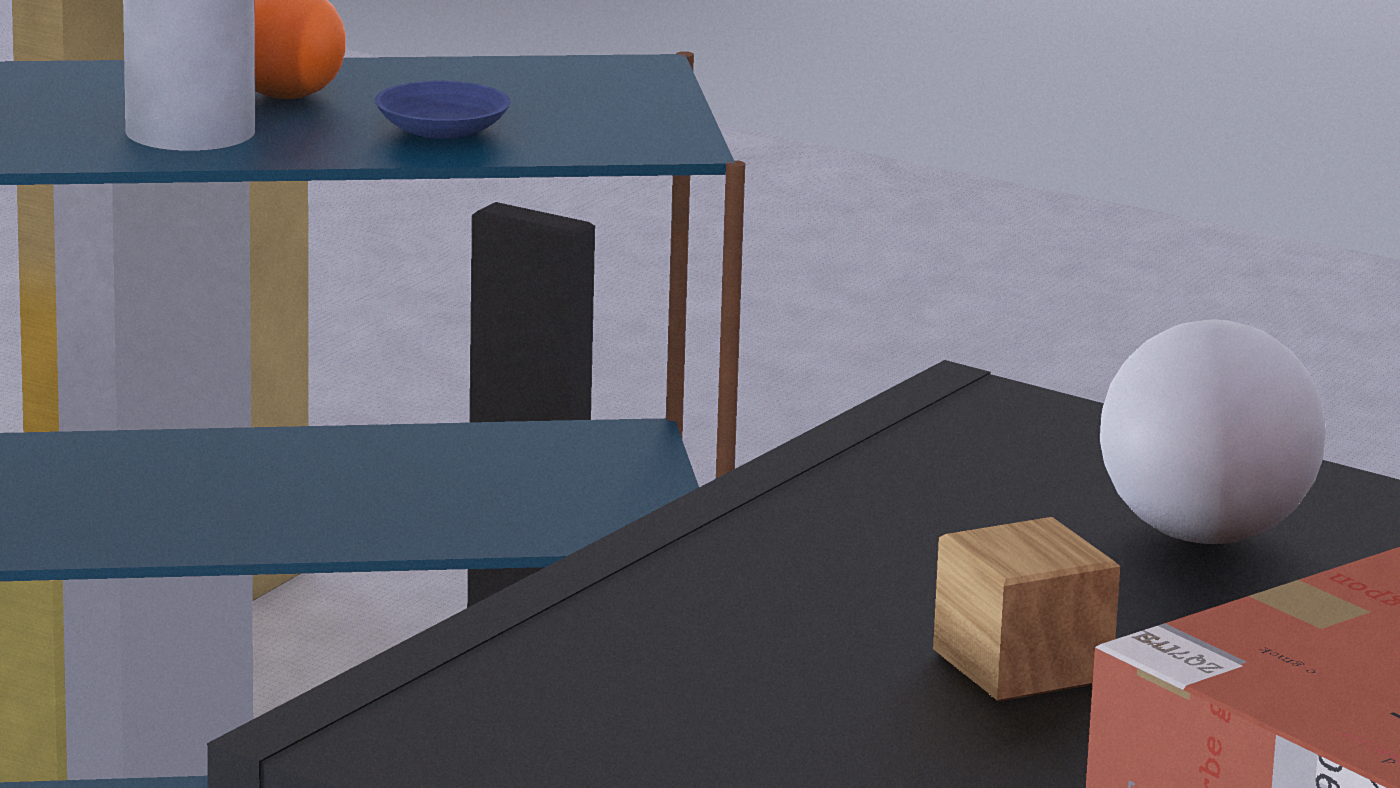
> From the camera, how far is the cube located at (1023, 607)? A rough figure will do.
Roughly 41in from the viewpoint.
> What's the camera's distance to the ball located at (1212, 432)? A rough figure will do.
Roughly 43in.
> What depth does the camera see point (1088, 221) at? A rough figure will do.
I'd say 224in.
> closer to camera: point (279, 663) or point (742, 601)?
Point (742, 601) is the nearer one.
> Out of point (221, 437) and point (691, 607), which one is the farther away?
Probably point (221, 437).
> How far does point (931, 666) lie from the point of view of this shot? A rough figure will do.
It's 42in away.
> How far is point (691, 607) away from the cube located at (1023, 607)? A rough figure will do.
That's roughly 4in.
